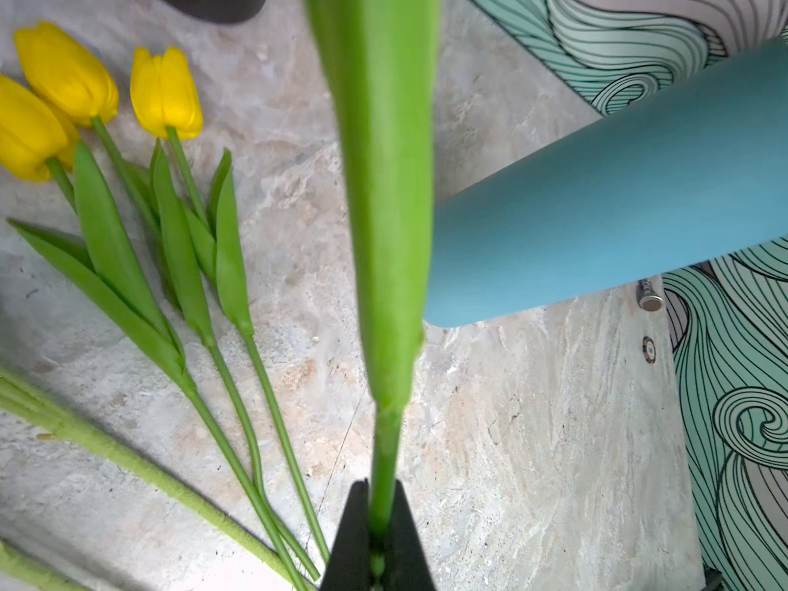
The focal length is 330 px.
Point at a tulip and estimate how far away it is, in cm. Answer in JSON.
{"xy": [64, 71], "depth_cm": 16.2}
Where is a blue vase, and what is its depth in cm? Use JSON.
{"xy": [694, 176], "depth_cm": 13.4}
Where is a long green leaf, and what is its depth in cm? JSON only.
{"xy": [57, 248], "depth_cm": 16.5}
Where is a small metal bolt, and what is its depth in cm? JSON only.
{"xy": [651, 302], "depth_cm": 53.5}
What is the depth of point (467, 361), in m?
0.320
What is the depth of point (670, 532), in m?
0.489
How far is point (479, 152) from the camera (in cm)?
38.0
